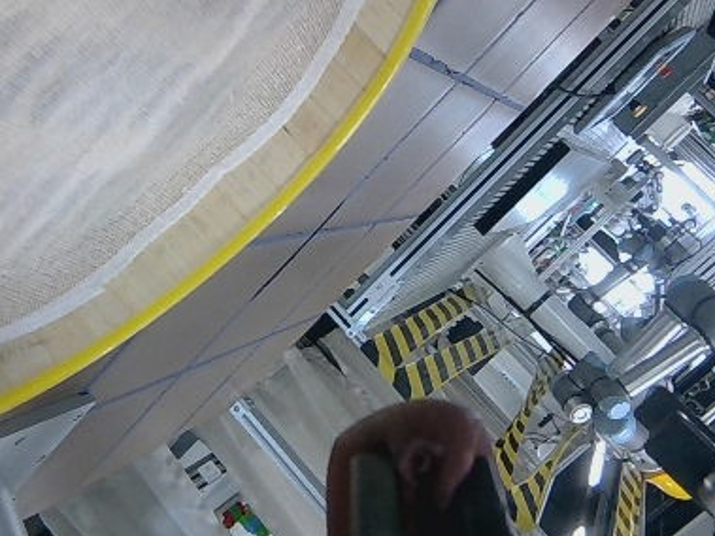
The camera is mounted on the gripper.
farther from camera (the bun at (408, 469) vs point (87, 469)):
Point (87, 469).
straight-line distance point (283, 325) to the bun at (408, 469):
116cm.
camera-to-point (180, 61) distance:
27cm.
distance from camera to point (253, 17):
27cm.
larger camera distance point (149, 51) or point (493, 78):
Point (493, 78).
measured distance point (149, 51) to point (87, 469):
95cm.
point-to-point distance point (180, 61)–point (253, 17):
3cm.
point (493, 78) → point (178, 293) length:
77cm.
